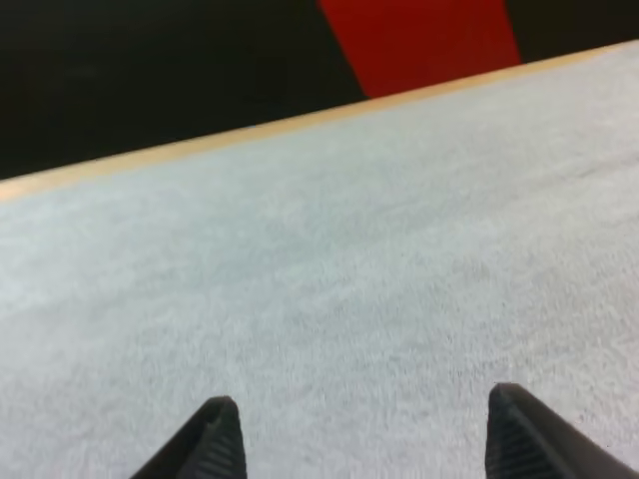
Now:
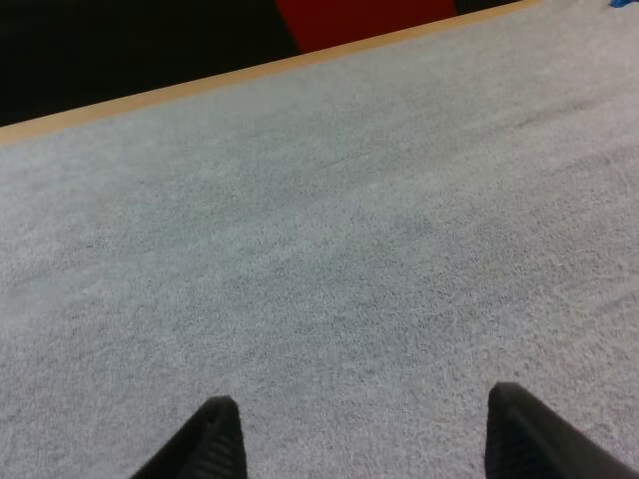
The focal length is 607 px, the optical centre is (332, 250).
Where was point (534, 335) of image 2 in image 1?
[590, 387]
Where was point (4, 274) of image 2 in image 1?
[84, 301]
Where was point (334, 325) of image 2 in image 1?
[390, 365]
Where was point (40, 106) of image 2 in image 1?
[121, 144]
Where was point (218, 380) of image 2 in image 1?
[276, 412]
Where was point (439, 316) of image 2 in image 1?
[494, 363]
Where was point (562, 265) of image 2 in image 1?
[621, 319]
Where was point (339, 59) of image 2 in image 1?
[403, 106]
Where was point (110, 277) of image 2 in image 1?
[180, 308]
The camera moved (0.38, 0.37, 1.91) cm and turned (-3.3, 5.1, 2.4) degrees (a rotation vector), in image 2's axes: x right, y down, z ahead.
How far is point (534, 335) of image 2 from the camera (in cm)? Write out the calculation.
Match in image 1: (590, 387)
Lens distortion: small
Corrected for the turn = (590, 387) rotated by (3.3, -5.1, -2.4) degrees = (531, 338)
Shift in x = 531 - 534 = -3 px, too small to triangulate
Depth by eye ≈ 40.3 cm
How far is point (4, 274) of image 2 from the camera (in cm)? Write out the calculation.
Match in image 1: (84, 301)
Lens distortion: small
Corrected for the turn = (84, 301) rotated by (3.3, -5.1, -2.4) degrees = (21, 279)
Shift in x = 21 - 4 = 17 px
Pixels from centre = 21 - 332 = -311 px
Depth = (focal length · move right - pixels from centre · move ahead) / shift = (607 · 0.38 - (-311) · 1.91) / 17 = (230.66 - (-594.01)) / 17 = 824.67 / 17 = 48.5 cm
